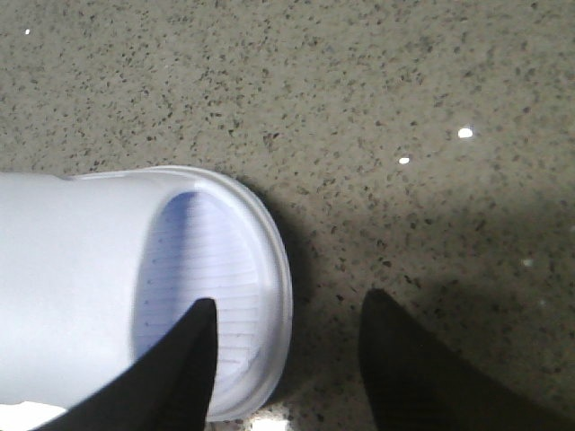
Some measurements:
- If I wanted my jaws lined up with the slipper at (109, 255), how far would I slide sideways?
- Left 6.3 cm
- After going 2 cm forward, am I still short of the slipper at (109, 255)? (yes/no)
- Yes
